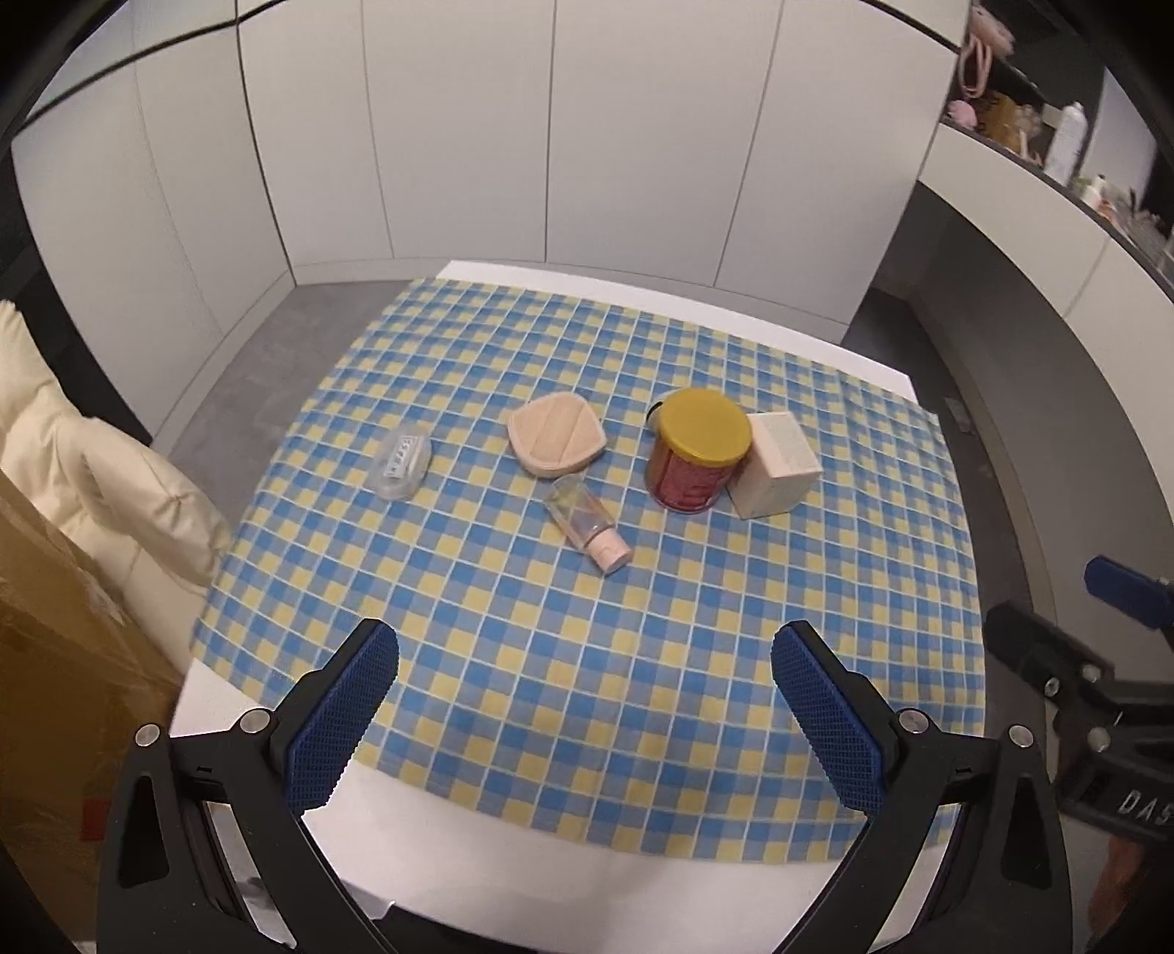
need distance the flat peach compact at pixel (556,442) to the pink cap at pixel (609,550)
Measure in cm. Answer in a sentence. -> A straight line from the flat peach compact at pixel (556,442) to the pink cap at pixel (609,550) would be 8.4 centimetres long.
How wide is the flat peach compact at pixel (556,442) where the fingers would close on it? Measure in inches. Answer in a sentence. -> The estimated width of the flat peach compact at pixel (556,442) is 2.5 inches.
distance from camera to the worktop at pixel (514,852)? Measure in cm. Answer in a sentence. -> The worktop at pixel (514,852) lies at roughly 17.6 centimetres from the camera.
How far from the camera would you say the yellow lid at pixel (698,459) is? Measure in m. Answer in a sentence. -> From the viewpoint of this photo, the yellow lid at pixel (698,459) is 0.241 metres away.
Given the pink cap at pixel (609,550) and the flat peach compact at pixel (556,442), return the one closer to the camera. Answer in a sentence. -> For the pink cap at pixel (609,550) versus the flat peach compact at pixel (556,442), closer to the camera is the pink cap.
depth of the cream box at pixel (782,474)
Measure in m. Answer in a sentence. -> Seen from the camera, the cream box at pixel (782,474) lies at a depth of 0.249 metres.
